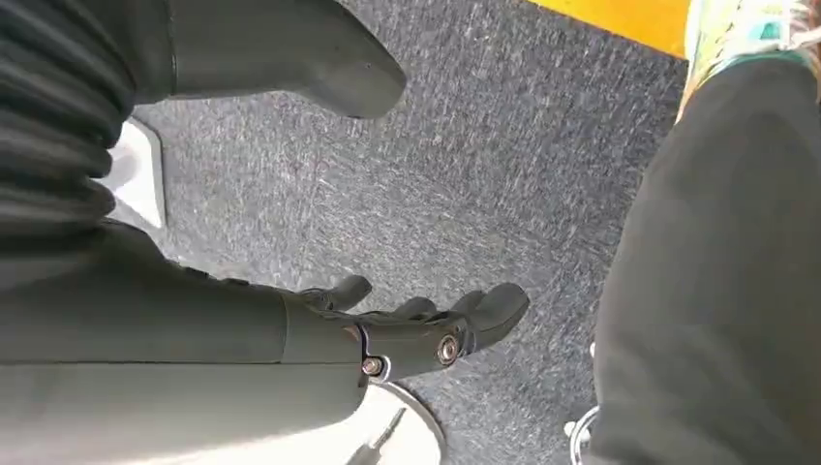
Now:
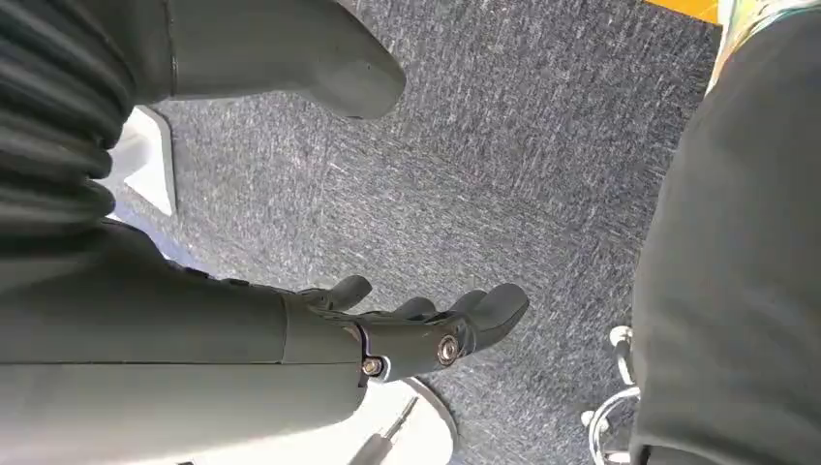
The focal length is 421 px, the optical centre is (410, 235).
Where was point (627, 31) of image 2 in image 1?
[602, 62]
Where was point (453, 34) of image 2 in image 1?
[438, 59]
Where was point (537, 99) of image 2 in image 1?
[519, 123]
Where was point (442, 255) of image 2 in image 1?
[429, 269]
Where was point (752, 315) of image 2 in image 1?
[694, 351]
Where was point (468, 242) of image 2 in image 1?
[453, 258]
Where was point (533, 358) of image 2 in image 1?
[518, 371]
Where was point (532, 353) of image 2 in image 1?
[517, 365]
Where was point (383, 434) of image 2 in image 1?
[372, 445]
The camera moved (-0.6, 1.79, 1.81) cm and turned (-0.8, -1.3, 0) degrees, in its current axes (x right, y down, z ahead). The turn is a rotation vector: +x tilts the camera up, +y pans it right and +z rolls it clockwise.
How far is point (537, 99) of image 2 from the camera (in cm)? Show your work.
In image 1: (519, 123)
Lens distortion: small
Corrected for the turn = (519, 123) rotated by (0.8, 1.3, 0) degrees = (530, 116)
Disparity in y = 116 − 99 = 17 px
Pixels from centre = 116 − 235 = -119 px
Depth = (focal length × move down − pixels from centre × move ahead) / disparity = (421 × 1.79 − (-119) × 1.81) / 17 = (753.59 − (-215.39)) / 17 = 968.98 / 17 = 57.0 cm
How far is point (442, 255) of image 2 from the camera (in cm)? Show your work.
In image 1: (429, 269)
Lens distortion: small
Corrected for the turn = (429, 269) rotated by (0.8, 1.3, 0) degrees = (439, 263)
Disparity in y = 263 − 255 = 8 px, too small to triangulate
Estimated depth ≈ 75.8 cm
